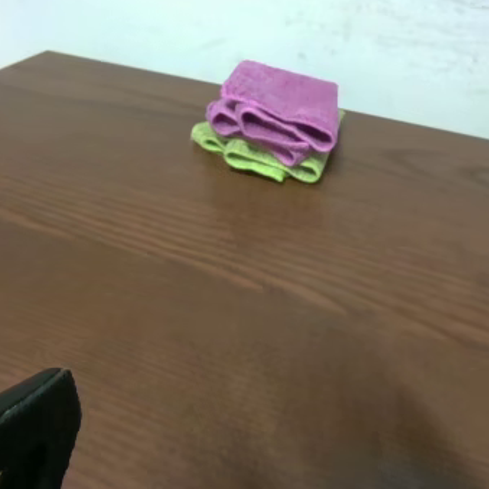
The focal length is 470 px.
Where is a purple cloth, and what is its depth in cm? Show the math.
Pixel: (274, 108)
Edge pixels: (218, 99), (337, 131)
Apparent span = √((337 - 218)² + (131 - 99)²) = 123 px
Real span ≈ 10.9 cm
Depth = focal length · real span / apparent span = 470 · 10.9 / 123 = 41.7 cm
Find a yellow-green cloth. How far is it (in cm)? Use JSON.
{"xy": [245, 156], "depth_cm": 44.2}
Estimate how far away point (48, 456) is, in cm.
8.5
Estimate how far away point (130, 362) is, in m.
0.281
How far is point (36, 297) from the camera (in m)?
0.314
